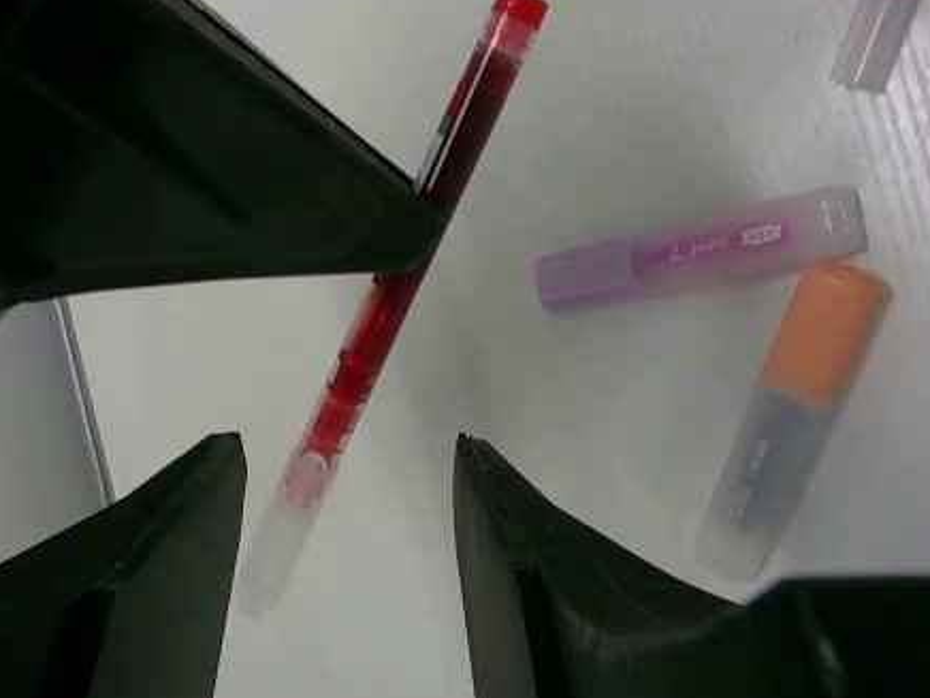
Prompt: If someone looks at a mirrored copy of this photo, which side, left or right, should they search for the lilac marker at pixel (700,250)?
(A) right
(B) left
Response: (B) left

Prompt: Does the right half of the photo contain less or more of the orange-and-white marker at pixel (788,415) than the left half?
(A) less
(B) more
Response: (B) more

